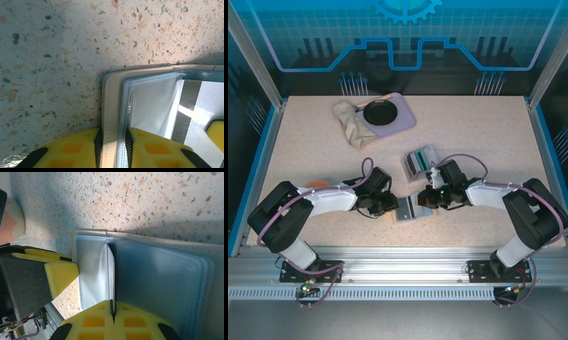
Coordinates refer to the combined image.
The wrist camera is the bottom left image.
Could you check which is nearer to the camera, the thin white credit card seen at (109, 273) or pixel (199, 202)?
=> The nearer one is pixel (199, 202).
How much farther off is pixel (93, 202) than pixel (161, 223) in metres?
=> Approximately 0.042 m.
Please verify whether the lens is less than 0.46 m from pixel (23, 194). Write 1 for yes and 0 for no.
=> 1
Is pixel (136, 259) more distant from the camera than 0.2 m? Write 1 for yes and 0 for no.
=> 0
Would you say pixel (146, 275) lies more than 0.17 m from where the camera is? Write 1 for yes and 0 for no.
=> 0
